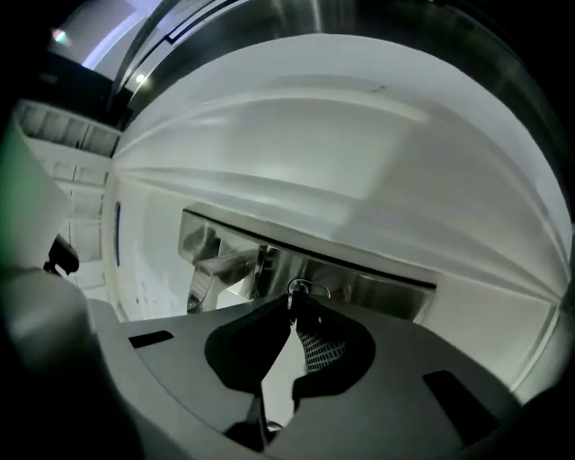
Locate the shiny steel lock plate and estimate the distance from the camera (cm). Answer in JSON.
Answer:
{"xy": [382, 288], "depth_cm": 10.0}

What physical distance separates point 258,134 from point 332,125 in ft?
0.195

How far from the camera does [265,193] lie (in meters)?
0.101

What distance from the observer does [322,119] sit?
0.085m

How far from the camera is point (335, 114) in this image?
8.2cm

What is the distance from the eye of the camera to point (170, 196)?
0.174m

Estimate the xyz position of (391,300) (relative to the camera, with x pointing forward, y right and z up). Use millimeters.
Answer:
(98, 91, -65)

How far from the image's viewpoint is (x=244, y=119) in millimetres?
98

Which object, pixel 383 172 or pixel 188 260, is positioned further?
pixel 188 260

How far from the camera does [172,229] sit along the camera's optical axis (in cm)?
17.4

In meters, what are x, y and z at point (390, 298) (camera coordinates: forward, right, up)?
(0.098, 0.090, -0.063)

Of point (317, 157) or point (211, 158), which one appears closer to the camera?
point (317, 157)

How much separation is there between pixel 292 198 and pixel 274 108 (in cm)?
8.0

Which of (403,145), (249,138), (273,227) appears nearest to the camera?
(403,145)

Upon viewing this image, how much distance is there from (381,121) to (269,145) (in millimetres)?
88

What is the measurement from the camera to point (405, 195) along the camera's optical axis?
0.252ft

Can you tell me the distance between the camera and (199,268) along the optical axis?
88mm

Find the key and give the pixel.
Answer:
(290,301)

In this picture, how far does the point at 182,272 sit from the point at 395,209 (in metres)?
0.268
